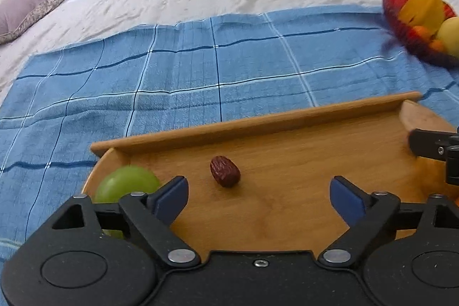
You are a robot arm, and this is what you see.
The actual distance between the dark brown fruit located at (225, 172) and the blue blanket located at (142, 79) is close to 209 mm.
To fit around the dark brown fruit located at (225, 172), the fingers should spread 20 mm.
The photo places the dark brown fruit located at (225, 172) at a depth of 214 mm.
